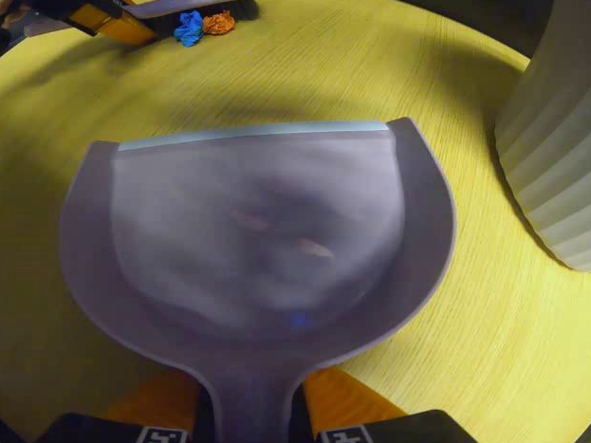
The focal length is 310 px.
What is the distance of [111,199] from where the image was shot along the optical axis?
152 mm

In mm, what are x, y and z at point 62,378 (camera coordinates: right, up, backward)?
(-137, -112, -120)

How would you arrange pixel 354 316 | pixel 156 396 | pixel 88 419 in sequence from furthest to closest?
1. pixel 354 316
2. pixel 156 396
3. pixel 88 419

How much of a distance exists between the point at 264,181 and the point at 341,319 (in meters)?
0.088

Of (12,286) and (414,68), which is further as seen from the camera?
(414,68)

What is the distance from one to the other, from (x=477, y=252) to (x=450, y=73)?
0.658ft

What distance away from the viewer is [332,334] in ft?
0.413

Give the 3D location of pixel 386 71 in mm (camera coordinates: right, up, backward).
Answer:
(85, 146, -227)

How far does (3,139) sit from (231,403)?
340mm

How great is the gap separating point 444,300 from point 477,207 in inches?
2.92

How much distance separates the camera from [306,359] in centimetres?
11.0

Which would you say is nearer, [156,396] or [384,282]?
[156,396]

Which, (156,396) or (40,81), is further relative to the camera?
(40,81)

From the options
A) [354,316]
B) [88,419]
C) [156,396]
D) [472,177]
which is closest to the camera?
[88,419]

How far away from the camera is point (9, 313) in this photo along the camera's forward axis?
13.1cm

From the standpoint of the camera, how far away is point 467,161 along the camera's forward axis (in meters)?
0.190

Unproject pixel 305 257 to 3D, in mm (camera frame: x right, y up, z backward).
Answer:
(5, -20, -147)

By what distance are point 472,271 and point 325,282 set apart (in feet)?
0.306

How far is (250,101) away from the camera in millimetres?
203

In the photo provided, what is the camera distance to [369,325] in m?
0.119

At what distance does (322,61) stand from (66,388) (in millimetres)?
336

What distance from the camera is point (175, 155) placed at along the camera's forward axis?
159 millimetres

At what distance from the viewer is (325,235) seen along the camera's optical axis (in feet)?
0.495
